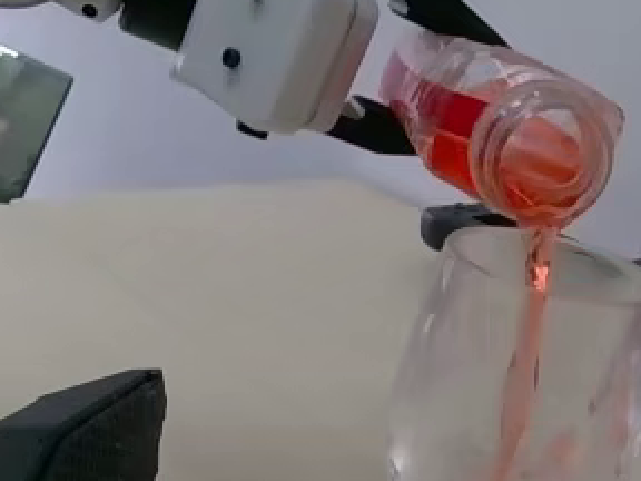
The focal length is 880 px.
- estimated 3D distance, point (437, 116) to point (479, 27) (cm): 6.7
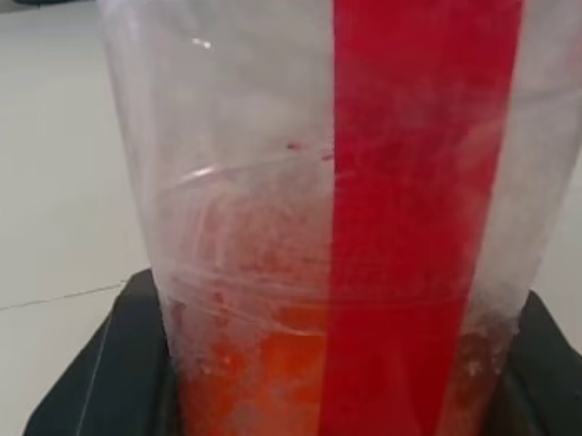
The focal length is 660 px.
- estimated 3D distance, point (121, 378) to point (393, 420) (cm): 2.6
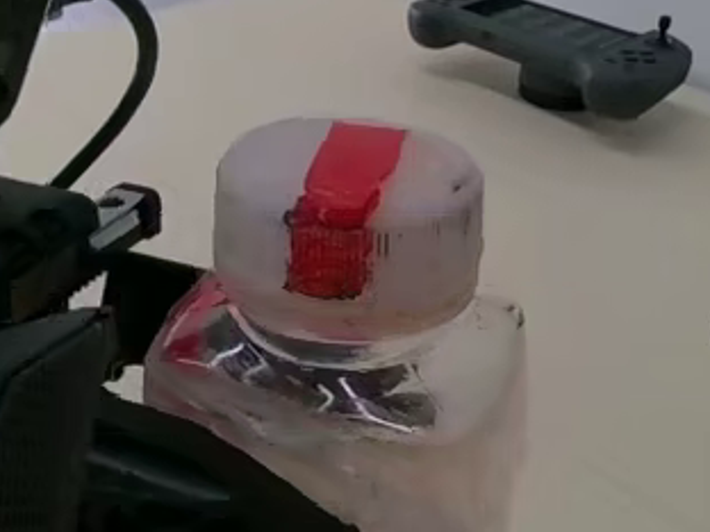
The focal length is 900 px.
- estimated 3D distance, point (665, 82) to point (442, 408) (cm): 50.9
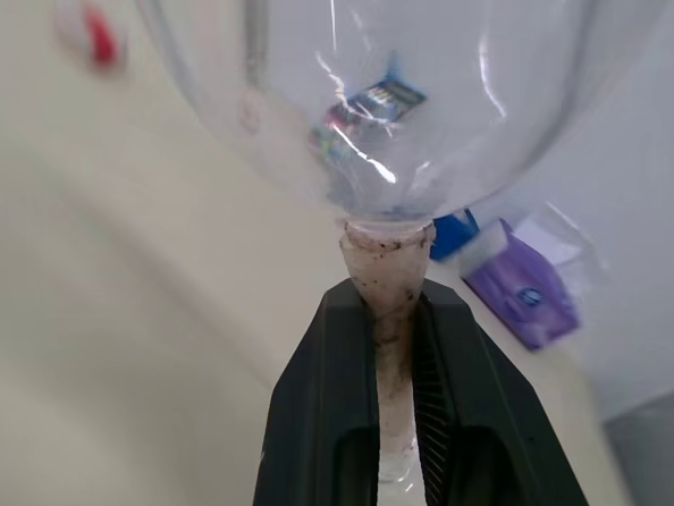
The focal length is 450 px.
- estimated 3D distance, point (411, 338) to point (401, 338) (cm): 0.2
